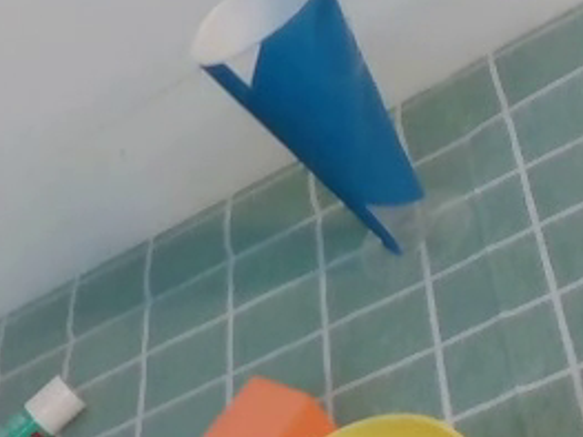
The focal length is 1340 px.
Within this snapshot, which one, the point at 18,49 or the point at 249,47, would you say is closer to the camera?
the point at 249,47

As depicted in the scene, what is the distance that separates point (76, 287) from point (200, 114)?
99 mm

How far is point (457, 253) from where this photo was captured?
46.7 cm

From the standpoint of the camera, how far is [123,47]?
0.533m

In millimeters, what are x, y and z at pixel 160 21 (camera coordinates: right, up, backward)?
(-51, 77, -527)

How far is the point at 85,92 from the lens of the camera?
21.41 inches

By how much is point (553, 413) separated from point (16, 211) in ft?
0.895

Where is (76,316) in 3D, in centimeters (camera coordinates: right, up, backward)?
(-9.2, -4.2, -56.9)

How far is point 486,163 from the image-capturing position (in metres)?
0.493

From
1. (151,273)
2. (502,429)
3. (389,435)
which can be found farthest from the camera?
(151,273)

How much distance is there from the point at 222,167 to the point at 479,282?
153mm

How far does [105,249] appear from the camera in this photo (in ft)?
1.933

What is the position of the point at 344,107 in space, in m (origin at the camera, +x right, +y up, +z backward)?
(0.017, 0.036, -0.442)

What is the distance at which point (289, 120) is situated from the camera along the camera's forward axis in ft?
1.447

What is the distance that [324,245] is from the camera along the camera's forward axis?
0.510m

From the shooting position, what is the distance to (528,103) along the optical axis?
50.4cm

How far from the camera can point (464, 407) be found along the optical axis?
0.417 metres

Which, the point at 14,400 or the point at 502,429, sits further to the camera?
the point at 14,400

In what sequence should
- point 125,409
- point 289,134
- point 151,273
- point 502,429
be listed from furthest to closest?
point 151,273, point 125,409, point 289,134, point 502,429

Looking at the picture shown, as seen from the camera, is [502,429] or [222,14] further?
[222,14]

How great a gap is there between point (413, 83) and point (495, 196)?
0.088 meters

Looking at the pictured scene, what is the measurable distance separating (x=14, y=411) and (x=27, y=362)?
0.026 metres

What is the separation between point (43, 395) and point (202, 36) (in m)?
0.160
